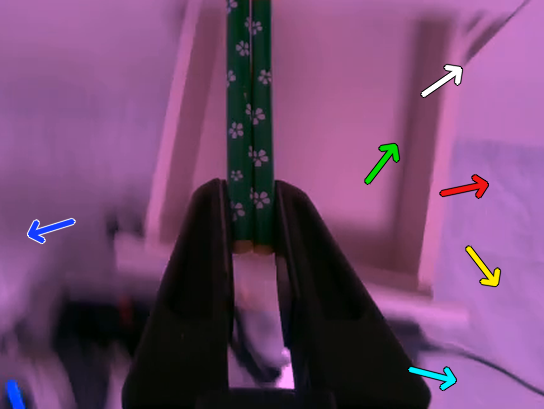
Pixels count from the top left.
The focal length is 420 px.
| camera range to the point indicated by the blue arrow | 105.4cm |
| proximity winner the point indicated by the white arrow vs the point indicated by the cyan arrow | the point indicated by the white arrow |
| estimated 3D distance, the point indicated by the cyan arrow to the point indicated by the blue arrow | 109.6cm |
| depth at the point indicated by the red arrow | 98.9cm |
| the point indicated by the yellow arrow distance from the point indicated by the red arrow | 21.9cm |
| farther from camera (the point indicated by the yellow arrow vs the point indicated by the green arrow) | the point indicated by the yellow arrow |
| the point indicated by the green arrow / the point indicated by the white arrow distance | 15.5cm |
